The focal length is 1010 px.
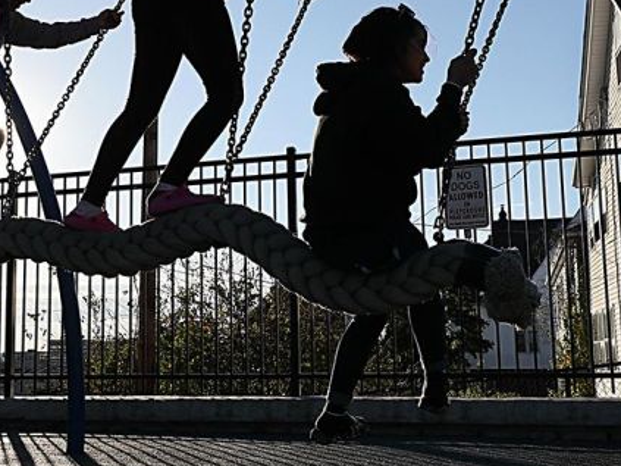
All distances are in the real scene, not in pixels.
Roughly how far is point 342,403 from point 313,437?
0.17 metres

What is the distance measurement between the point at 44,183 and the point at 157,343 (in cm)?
311

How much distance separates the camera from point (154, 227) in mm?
3213

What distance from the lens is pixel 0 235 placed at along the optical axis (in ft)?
11.5

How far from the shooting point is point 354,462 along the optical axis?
5039mm

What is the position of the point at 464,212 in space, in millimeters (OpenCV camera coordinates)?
(1022, -138, 7001)

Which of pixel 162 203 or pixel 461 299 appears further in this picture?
pixel 461 299

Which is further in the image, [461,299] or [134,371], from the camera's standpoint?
[461,299]

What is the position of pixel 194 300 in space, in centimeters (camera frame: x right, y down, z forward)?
(-92, 53, 793)

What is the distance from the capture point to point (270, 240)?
3.12 m

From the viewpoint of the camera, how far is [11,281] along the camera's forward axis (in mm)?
8134

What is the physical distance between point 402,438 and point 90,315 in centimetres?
290

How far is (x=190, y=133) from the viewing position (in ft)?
11.0

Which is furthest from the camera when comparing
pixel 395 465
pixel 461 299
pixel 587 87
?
pixel 587 87

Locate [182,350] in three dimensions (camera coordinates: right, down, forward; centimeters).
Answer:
(-102, 94, 800)

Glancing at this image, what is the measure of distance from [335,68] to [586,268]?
232 inches

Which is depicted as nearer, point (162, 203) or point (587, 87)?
point (162, 203)

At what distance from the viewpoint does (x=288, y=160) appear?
7634 millimetres

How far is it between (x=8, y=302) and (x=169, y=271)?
1360 mm

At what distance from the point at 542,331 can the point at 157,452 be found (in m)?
12.8

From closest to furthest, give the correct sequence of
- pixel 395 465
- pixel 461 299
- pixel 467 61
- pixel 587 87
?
pixel 467 61, pixel 395 465, pixel 461 299, pixel 587 87

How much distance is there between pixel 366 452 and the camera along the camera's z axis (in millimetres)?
5636

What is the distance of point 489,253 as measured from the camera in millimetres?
2833
